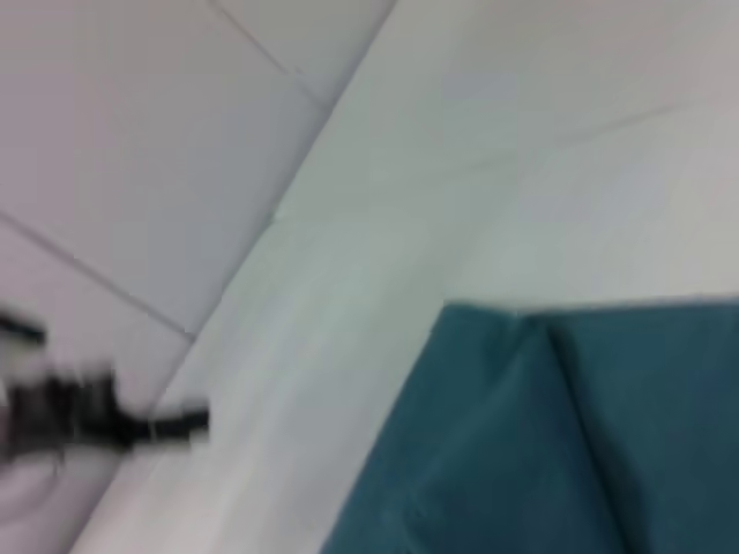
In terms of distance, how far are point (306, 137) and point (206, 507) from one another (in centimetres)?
57.2

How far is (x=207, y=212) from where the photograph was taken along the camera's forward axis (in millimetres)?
932

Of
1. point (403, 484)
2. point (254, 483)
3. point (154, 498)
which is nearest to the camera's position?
point (403, 484)

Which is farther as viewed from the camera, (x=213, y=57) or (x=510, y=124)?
(x=213, y=57)

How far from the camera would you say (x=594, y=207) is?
0.458 m

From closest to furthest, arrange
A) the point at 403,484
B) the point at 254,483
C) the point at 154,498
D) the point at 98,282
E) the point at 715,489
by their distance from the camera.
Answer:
1. the point at 715,489
2. the point at 403,484
3. the point at 254,483
4. the point at 154,498
5. the point at 98,282

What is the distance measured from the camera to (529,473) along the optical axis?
0.362 meters

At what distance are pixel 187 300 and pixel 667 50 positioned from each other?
64.0 centimetres

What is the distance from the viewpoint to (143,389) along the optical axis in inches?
34.51

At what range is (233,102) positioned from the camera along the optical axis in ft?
3.149

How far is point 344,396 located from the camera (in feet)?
1.811

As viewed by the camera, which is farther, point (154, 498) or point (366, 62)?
point (366, 62)

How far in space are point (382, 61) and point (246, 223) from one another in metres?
0.299

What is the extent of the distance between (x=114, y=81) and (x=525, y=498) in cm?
74.5

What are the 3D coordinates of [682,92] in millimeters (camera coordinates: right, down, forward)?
(199, -122, 459)

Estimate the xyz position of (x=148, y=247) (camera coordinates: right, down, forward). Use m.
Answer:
(-0.288, -0.041, 0.888)

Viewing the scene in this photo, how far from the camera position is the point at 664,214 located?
0.407 metres

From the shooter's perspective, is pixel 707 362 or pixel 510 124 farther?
pixel 510 124

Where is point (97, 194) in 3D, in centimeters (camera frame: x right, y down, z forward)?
(-33.9, -10.4, 85.7)

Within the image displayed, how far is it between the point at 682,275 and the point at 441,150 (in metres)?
0.349

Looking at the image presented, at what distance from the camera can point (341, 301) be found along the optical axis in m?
0.654

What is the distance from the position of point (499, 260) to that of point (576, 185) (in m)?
0.074

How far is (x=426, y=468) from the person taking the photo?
423mm
